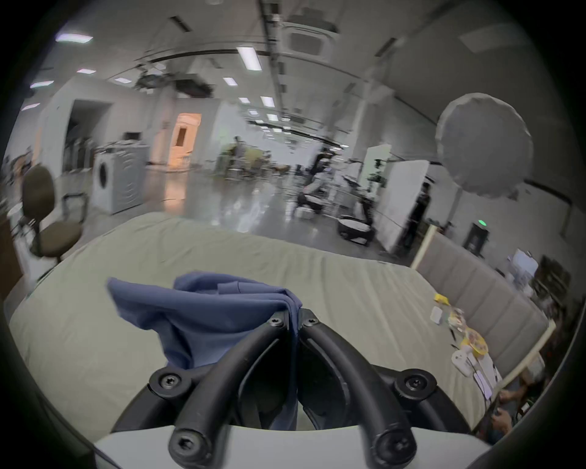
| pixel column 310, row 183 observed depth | 410 cm |
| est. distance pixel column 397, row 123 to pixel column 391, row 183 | 368 cm |
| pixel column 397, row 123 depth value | 468 cm |
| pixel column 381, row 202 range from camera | 347 cm |
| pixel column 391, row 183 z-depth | 322 cm |
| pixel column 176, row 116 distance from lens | 476 cm |
